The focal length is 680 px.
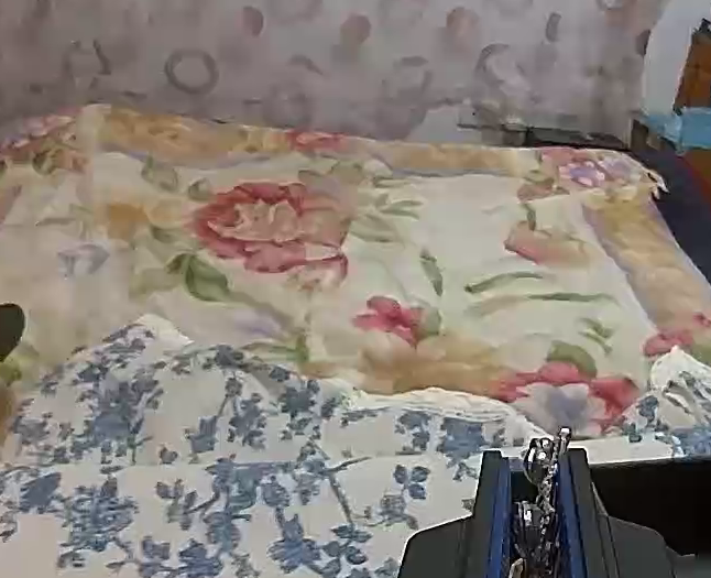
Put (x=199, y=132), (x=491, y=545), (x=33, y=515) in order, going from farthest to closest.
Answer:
1. (x=199, y=132)
2. (x=33, y=515)
3. (x=491, y=545)

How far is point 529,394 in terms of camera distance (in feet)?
2.41

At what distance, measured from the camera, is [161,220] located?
3.396 feet

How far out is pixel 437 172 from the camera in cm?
126.3

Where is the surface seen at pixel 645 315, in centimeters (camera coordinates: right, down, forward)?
(41.3, 3.8, 90.8)

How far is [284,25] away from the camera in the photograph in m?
1.86

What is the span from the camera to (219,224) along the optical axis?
104.9 centimetres

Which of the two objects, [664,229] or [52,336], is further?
[664,229]

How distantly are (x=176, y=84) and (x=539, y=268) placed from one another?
1355mm

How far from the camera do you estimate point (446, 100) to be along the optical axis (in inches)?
79.98

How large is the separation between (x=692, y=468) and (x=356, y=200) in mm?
942

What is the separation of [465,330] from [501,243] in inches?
10.18

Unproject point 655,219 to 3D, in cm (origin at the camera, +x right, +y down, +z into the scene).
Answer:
(55.3, -13.3, 116.8)

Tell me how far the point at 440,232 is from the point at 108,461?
67.9 centimetres

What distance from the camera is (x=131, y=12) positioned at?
1778 millimetres

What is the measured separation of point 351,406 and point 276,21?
4.858ft

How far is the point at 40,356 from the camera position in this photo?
712 mm

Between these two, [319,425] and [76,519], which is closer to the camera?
[76,519]

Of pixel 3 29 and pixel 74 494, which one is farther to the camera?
pixel 3 29

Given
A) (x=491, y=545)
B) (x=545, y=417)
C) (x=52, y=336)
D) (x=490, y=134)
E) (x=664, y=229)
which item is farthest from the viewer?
(x=490, y=134)

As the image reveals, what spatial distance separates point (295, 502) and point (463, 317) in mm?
626

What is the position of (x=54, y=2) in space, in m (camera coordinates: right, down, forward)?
(-0.928, -0.806, 1.723)

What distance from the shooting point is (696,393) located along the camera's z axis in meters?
0.73
